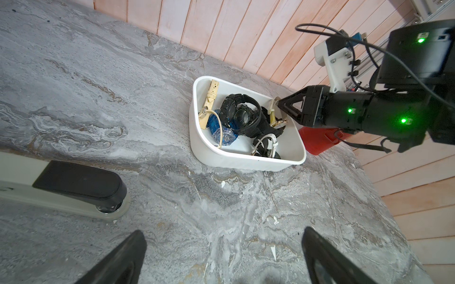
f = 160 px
How far forward must the end effector still travel before its fingertips draw level with the stapler at column 73, row 187?
[A] 19 centimeters
[B] 10 centimeters
[C] 5 centimeters
[C] 5 centimeters

Where does the stapler at column 73, row 187 sit laterally compared with the fingertips?
[A] 13 centimeters to the right
[B] 13 centimeters to the left
[B] 13 centimeters to the left

